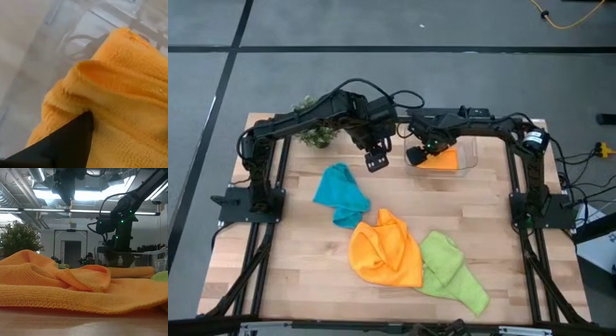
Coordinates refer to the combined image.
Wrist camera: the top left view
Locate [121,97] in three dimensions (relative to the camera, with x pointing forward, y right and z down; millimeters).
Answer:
(101, 21, 8)

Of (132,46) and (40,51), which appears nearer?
(132,46)

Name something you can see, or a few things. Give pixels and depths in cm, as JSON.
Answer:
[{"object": "tub", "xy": [38, 64], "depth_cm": 12.8}]

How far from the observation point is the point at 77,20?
0.389ft

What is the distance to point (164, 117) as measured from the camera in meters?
0.10

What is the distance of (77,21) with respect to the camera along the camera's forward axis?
0.390 ft

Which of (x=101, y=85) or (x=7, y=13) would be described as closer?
(x=101, y=85)

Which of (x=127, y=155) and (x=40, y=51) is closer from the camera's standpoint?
(x=127, y=155)

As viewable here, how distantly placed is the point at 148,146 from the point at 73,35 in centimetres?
8.3

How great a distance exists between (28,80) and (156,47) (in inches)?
3.40

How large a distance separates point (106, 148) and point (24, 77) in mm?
70

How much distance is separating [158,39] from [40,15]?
0.245 feet

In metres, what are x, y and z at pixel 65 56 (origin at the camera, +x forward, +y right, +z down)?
(0.124, -0.011, -0.018)

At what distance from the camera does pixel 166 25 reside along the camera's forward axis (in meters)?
0.11

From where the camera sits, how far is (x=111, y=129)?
0.355 feet

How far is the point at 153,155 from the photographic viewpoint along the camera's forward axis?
10.3cm

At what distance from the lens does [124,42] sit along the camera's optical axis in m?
0.10

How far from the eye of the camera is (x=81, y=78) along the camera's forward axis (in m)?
0.10
